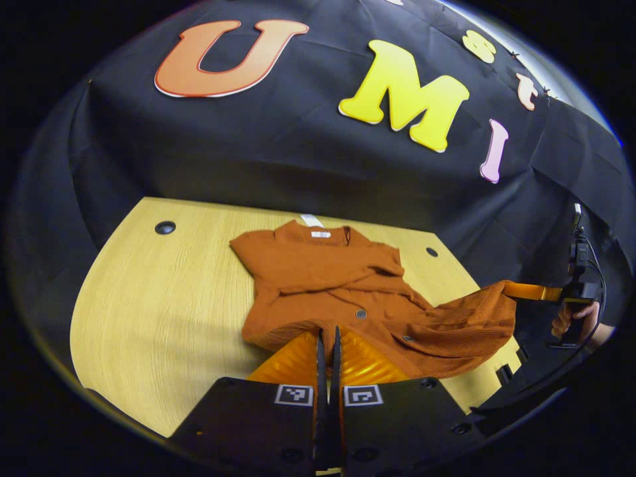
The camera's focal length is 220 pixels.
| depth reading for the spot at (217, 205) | 0.534 metres |
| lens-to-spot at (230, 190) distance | 0.497 metres |
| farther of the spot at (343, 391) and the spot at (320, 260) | the spot at (320, 260) |
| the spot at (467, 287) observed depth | 0.529 metres |
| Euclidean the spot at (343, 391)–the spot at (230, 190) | 0.535 metres |
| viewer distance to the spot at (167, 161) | 0.380 metres |
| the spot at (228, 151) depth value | 0.397 metres |
